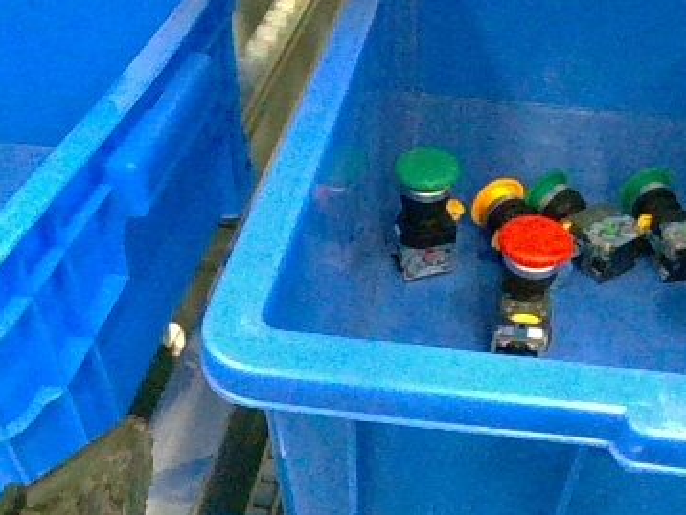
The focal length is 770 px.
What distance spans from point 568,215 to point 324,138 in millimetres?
261

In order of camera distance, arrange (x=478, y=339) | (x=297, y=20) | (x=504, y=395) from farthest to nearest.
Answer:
(x=297, y=20)
(x=478, y=339)
(x=504, y=395)

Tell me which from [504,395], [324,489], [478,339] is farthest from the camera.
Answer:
[478,339]

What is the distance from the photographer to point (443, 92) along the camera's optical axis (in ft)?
2.199

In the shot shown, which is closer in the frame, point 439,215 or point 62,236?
point 62,236

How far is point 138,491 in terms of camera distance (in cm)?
9.7

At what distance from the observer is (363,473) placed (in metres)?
0.257

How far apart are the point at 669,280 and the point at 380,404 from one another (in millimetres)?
340

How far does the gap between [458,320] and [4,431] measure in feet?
0.874

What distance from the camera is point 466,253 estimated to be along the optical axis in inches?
20.12

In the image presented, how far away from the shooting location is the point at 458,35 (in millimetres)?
633

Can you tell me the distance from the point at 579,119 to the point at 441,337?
11.34 inches

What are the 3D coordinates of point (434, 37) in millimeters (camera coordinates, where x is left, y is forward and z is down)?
(-77, 642, -183)

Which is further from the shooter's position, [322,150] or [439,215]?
[439,215]

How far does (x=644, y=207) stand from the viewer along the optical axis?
504mm

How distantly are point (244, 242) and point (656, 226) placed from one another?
1.084ft

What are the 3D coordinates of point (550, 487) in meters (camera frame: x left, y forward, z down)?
(-0.067, 0.240, 0.074)

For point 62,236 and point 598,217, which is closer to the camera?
point 62,236

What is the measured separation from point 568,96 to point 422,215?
0.847ft

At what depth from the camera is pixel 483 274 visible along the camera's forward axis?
0.494 m

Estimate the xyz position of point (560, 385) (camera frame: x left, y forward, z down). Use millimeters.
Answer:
(-58, 198, 34)

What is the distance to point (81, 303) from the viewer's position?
31.8cm

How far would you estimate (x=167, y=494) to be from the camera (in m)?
0.369
